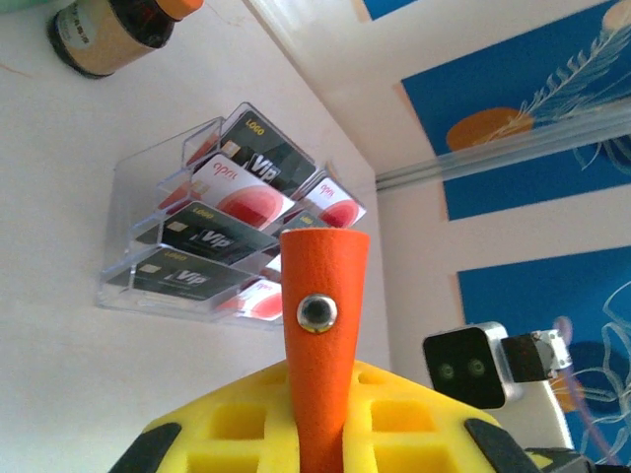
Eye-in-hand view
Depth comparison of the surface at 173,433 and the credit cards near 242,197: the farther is the credit cards near 242,197.
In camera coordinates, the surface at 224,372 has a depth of 0.33m.
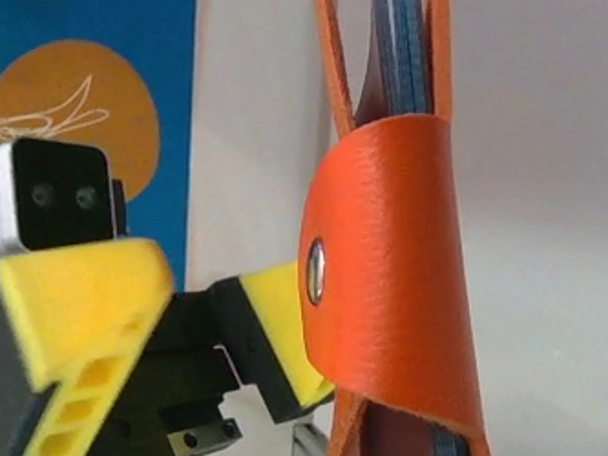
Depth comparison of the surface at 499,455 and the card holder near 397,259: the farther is the surface at 499,455.
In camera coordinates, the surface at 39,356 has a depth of 0.16m.
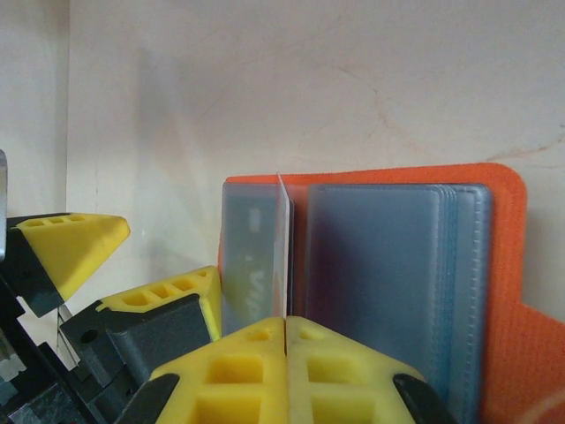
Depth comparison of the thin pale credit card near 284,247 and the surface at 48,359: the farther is the surface at 48,359.
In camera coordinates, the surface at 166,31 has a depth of 0.26m.
